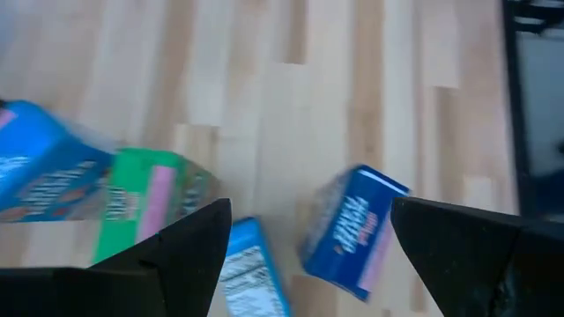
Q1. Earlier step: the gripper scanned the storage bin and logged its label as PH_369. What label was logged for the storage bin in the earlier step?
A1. The storage bin's label was logged as PH_369.

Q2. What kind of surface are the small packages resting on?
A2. A striped wooden surface

Q3. Question for the scene: gripper goes 20 millimeters ahead in its facing direction — is the blue box located at (x=353, y=231) still beyond it?
A3. yes

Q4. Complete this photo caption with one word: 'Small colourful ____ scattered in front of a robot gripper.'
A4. Boxes

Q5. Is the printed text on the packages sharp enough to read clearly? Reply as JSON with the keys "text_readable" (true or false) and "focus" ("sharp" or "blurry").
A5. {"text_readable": false, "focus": "blurry"}

Q6. How far sideways must you move the gripper to be aligned with the blue box located at (x=353, y=231)? A rough figure will do.
A6. 31 millimeters to the right

